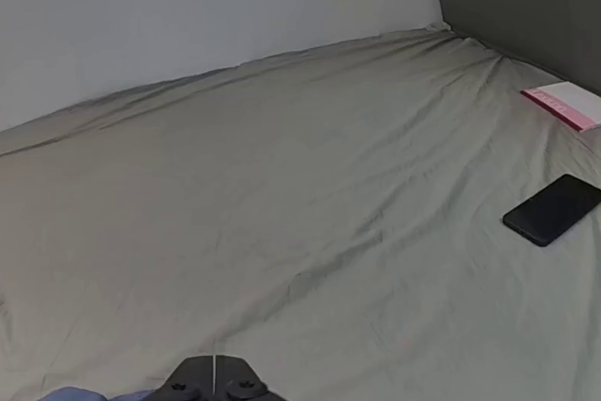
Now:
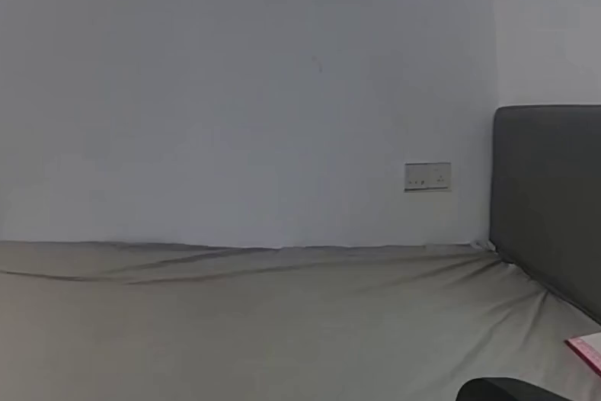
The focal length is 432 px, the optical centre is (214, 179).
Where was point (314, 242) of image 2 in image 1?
[269, 52]
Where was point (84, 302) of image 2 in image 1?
[61, 155]
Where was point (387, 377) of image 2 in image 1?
[340, 141]
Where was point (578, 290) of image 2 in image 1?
[531, 48]
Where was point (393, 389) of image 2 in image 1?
[346, 149]
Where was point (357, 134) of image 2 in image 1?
out of view
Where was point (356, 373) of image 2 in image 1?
[310, 142]
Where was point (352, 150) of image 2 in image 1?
out of view
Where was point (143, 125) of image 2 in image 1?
out of view
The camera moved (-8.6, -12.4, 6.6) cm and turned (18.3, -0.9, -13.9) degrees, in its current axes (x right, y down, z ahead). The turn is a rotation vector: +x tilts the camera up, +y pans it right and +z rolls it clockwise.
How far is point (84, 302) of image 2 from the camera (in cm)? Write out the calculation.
Match in image 1: (61, 155)
Lens distortion: too large to triangulate
Depth by eye ≈ 109.2 cm
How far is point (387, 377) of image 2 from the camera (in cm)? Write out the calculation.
Match in image 1: (340, 141)
Lens distortion: too large to triangulate
Depth by eye ≈ 69.6 cm
